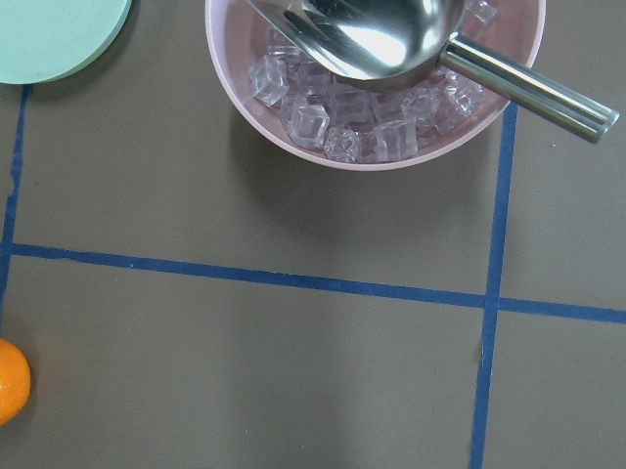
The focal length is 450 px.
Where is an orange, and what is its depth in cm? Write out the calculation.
Position in the image: (14, 365)
Edge pixels: (15, 346), (15, 414)
Apparent size = 414 − 346 = 68 px
Actual size ≈ 5.3 cm
Depth = focal length × actual size / apparent size = 450 × 5.3 / 68 = 35.1 cm
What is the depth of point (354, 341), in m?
0.357
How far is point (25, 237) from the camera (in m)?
0.384
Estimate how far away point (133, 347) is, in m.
0.373
